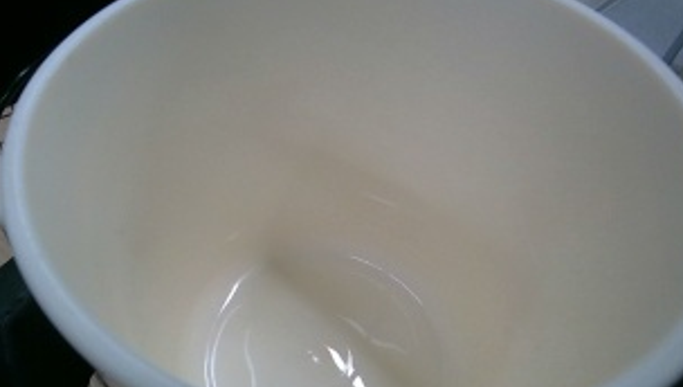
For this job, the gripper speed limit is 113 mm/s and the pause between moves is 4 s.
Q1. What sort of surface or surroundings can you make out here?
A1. Too little of the surroundings shows to say, just dark areas and a greyish patch at the top right.

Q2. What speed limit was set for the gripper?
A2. 113 mm/s

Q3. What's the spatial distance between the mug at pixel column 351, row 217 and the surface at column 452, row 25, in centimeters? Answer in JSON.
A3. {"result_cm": 7.3}

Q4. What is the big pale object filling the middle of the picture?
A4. A white cup or mug, seen from above

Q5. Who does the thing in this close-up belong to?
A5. The photo can't tell me who owns it.

